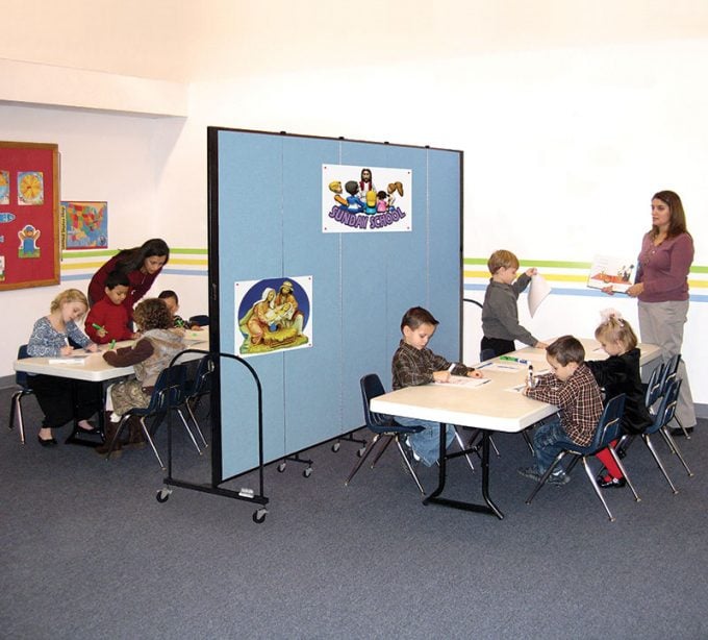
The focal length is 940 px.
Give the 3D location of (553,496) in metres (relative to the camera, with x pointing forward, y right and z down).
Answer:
(5.83, 1.24, 1.09)

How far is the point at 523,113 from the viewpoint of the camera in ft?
27.2

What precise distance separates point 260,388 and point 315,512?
804 millimetres

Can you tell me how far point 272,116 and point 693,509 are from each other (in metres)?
5.97

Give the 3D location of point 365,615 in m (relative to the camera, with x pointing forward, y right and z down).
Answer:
(4.23, 0.05, 1.33)

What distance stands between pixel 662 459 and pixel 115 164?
6366 millimetres

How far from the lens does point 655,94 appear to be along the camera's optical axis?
7.67 m

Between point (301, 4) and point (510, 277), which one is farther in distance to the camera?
point (301, 4)

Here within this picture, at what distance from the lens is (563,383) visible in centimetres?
543

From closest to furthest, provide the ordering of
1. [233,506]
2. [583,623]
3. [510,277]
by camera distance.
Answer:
[583,623] < [233,506] < [510,277]

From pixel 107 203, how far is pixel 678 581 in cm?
722

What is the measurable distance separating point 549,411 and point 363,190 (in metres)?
2.12

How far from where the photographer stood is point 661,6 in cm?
748

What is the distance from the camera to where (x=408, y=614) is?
4238 mm

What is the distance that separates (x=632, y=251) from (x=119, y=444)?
447cm

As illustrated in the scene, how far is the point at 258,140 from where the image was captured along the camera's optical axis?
5.52 metres

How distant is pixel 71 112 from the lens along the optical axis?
934 centimetres

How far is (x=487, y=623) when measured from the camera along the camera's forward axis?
13.6ft

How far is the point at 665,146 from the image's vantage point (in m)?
7.69

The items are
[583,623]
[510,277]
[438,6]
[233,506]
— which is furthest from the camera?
[438,6]

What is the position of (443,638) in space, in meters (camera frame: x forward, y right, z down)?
(4.02, 0.38, 1.36)

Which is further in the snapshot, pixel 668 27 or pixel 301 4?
pixel 301 4

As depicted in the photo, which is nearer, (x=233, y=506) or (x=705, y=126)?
(x=233, y=506)
